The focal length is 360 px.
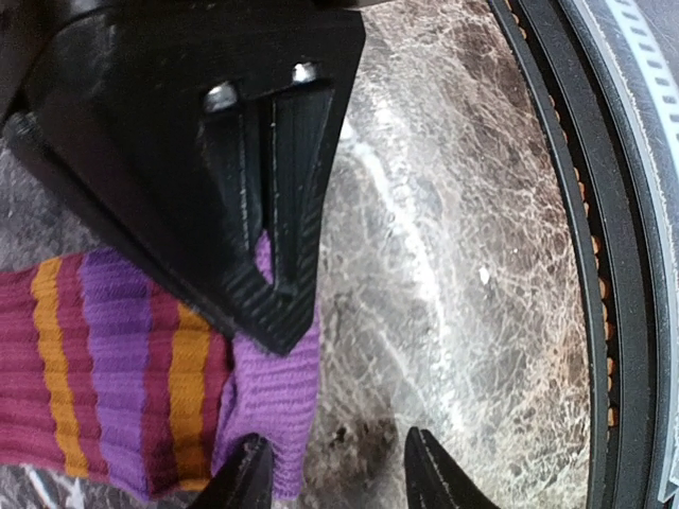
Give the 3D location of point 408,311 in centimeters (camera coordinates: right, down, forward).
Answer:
(2.4, 1.7, 10.7)

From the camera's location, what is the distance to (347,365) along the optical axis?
0.105m

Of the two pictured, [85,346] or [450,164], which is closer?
[85,346]

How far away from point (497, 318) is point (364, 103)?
0.082m

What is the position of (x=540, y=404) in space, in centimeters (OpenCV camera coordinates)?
(7.6, 5.4, 10.9)

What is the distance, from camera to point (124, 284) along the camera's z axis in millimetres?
94

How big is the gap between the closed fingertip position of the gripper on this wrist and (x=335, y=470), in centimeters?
1.7

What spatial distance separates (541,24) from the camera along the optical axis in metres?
0.122

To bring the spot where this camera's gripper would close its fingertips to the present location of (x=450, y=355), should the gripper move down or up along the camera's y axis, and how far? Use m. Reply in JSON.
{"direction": "up", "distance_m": 0.023}

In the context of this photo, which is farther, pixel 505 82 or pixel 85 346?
pixel 505 82

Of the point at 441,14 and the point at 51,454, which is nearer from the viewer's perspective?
the point at 51,454

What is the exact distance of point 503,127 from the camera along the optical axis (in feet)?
0.378

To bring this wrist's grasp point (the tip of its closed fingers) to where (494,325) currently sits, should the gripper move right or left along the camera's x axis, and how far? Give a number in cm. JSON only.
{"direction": "right", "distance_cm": 5.1}

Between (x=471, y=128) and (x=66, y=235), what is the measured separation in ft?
0.467

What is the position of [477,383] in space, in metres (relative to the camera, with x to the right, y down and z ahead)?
(0.048, 0.042, 0.108)

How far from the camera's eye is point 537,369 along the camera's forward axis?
0.360ft

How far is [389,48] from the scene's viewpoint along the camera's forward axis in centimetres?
11.4

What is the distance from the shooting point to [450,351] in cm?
10.7

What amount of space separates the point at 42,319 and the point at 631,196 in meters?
0.231

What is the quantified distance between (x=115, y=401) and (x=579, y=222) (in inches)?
6.70

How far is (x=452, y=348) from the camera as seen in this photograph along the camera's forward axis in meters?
0.108

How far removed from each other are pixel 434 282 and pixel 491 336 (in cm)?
2.8

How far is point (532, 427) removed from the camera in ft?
0.355

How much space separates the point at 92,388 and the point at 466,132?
14.7 centimetres

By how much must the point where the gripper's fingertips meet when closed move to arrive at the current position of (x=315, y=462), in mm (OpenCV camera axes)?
(-7, 11, 9)
